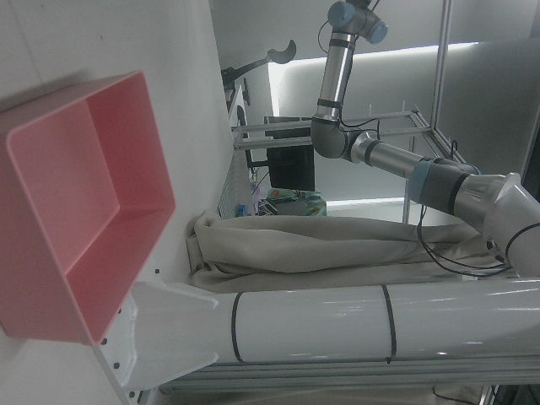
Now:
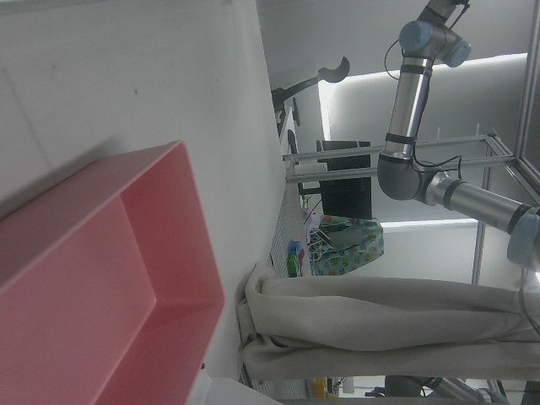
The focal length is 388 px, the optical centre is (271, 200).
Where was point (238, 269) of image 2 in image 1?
[188, 209]
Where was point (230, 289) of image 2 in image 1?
[181, 222]
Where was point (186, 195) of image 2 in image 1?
[145, 115]
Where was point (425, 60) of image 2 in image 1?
[349, 35]
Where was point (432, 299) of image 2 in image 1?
[349, 231]
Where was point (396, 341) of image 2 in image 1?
[318, 262]
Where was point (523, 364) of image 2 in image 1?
[417, 278]
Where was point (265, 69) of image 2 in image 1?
[213, 41]
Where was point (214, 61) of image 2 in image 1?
[166, 24]
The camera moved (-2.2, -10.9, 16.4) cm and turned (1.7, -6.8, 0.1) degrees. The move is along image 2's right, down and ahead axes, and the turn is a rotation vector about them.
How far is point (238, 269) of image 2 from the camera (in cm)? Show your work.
Same point in image 1: (188, 209)
Lens distortion: small
Without the rotation = (188, 209) rotated by (-1.7, 6.8, -0.1) degrees = (235, 220)
Shift in y = 220 - 269 = -49 px
Pixels from centre = 220 - 200 = 20 px
Depth = (focal length * move down - pixels from centre * move ahead) / shift = (388 * (-10.9) - 20 * 16.4) / (-49) = (-4229.2 - 328) / (-49) = -4557.2 / (-49) = 93.0 cm
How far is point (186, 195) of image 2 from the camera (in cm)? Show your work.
Same point in image 1: (145, 115)
Lens distortion: small
Without the rotation = (145, 115) rotated by (-1.7, 6.8, -0.1) degrees = (195, 130)
Shift in y = 130 - 195 = -65 px
Pixels from centre = 130 - 200 = -70 px
Depth = (focal length * move down - pixels from centre * move ahead) / shift = (388 * (-10.9) - (-70) * 16.4) / (-65) = (-4229.2 - (-1148)) / (-65) = -3081.2 / (-65) = 47.4 cm
